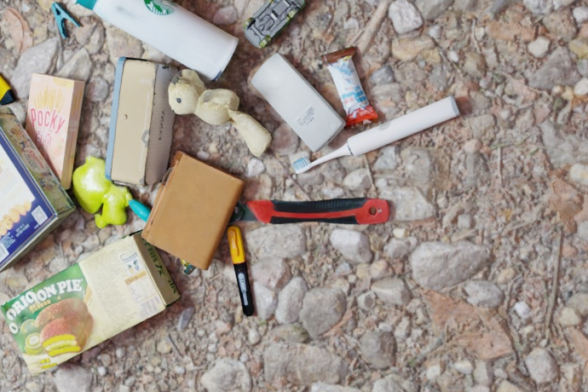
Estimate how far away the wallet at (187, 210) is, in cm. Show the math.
Edge pixels: (212, 166), (171, 255)
True span ≈ 13.1 cm
Span in pixels = √((212 − 171)² + (255 − 166)²) = 98 px
Focal length ≈ 780 px
Depth = focal length × true span ÷ span in pixels = 780 × 13.1 ÷ 98 = 104.3 cm
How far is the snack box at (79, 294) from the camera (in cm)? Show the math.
Edge pixels: (14, 339), (163, 262)
True span ≈ 23.6 cm
Span in pixels = √((163 − 14)² + (339 − 262)²) = 168 px
Depth = focal length × true span ÷ span in pixels = 780 × 23.6 ÷ 168 = 109.6 cm
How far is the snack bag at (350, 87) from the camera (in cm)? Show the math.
Edge pixels: (338, 50), (362, 124)
True span ≈ 10.0 cm
Span in pixels = √((362 − 338)² + (124 − 50)²) = 78 px
Depth = focal length × true span ÷ span in pixels = 780 × 10.0 ÷ 78 = 100.0 cm
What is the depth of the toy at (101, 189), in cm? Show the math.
Edge pixels: (78, 167), (125, 223)
True span ≈ 10.4 cm
Span in pixels = √((125 − 78)² + (223 − 167)²) = 73 px
Depth = focal length × true span ÷ span in pixels = 780 × 10.4 ÷ 73 = 111.1 cm
